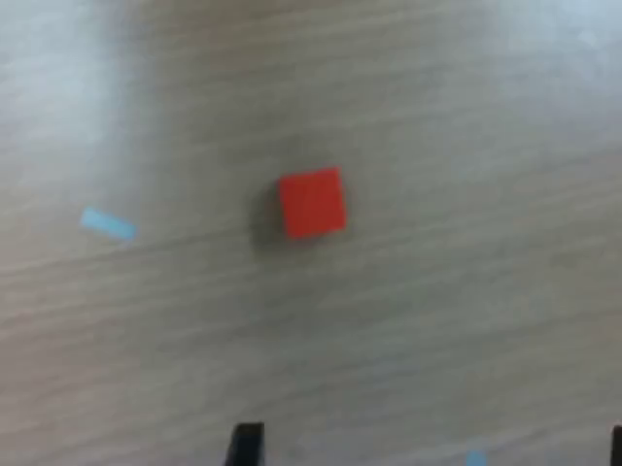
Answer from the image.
Is the red cube more than 5 centimetres in width? Format: JSON

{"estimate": false}

